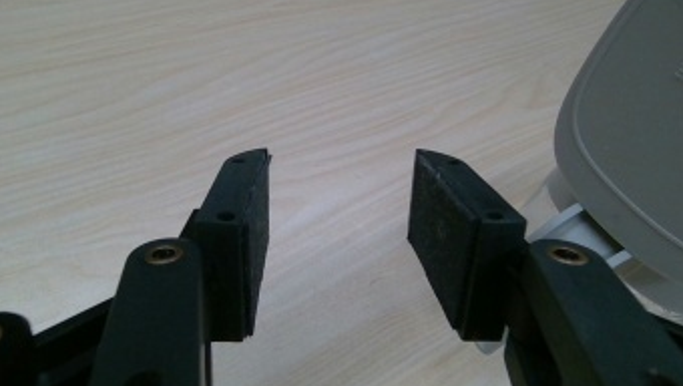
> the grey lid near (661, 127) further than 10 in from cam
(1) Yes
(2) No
(2)
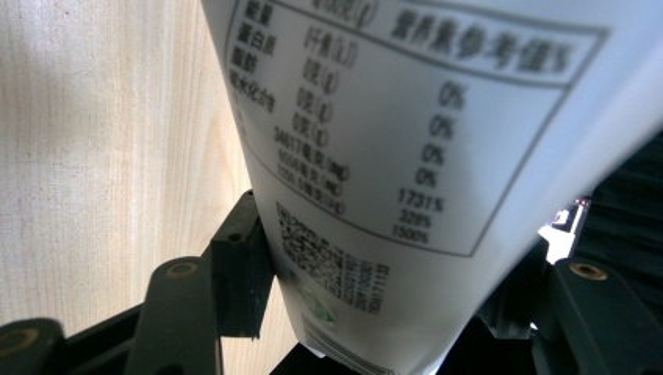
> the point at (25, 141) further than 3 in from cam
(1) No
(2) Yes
(2)
